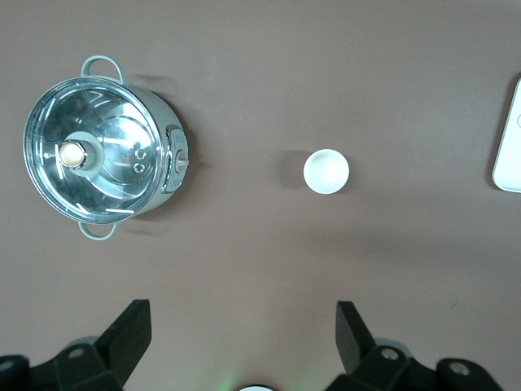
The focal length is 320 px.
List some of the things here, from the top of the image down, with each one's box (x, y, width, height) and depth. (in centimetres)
- white electric cooking pot: [24, 55, 164, 185], 49.4 cm
- white round object: [59, 141, 26, 28], 46.6 cm
- white round object: [304, 149, 45, 45], 56.3 cm

